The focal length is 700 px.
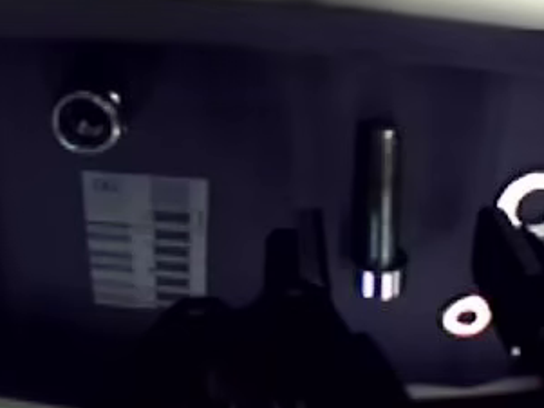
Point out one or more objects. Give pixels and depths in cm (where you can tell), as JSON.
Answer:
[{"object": "washer", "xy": [535, 203], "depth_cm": 19.1}, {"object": "black tray", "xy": [241, 56]}, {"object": "bolt", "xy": [378, 201], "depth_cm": 18.1}, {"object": "pale label", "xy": [143, 241], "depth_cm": 20.2}]

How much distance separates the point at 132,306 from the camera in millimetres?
217

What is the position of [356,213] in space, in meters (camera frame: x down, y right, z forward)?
(0.003, 0.023, 0.188)

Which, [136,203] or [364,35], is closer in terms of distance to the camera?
[364,35]

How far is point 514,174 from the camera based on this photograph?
187 millimetres

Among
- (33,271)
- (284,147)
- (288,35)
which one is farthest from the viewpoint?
(33,271)

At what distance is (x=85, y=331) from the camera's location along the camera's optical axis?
8.82 inches

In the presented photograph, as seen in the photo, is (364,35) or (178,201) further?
(178,201)

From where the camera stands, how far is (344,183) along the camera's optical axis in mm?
190

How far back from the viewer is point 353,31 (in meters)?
0.152

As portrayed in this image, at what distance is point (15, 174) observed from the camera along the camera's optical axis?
19.1 centimetres

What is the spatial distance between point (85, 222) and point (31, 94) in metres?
0.043

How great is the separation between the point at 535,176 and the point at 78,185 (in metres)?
0.129

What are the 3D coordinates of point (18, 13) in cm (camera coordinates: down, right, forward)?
(-4.4, -5.9, 15.0)

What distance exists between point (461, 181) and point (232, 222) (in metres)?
0.066

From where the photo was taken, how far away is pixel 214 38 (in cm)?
14.4

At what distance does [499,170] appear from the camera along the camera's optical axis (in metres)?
0.187

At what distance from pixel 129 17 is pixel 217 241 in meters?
0.075
